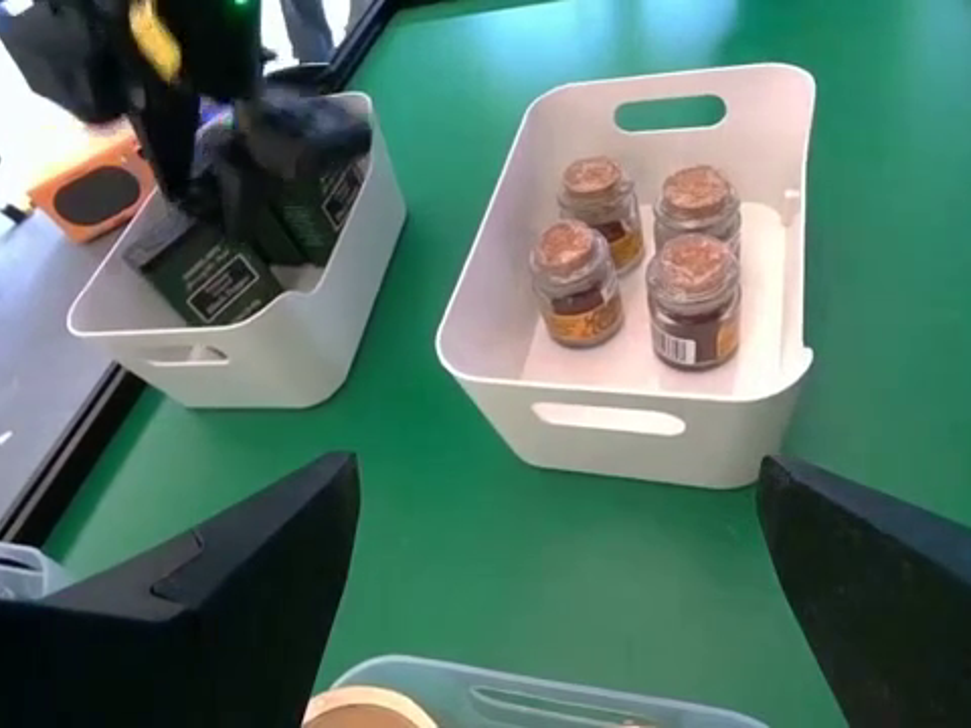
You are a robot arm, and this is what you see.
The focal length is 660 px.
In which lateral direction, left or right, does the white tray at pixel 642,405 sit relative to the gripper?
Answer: right
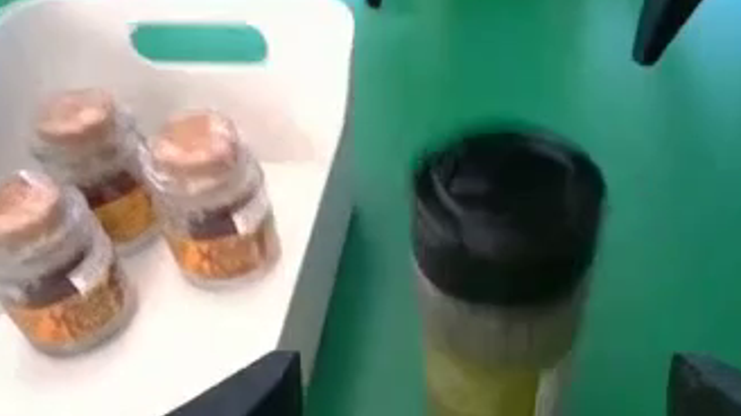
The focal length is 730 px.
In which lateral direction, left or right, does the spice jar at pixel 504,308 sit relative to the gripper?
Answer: right
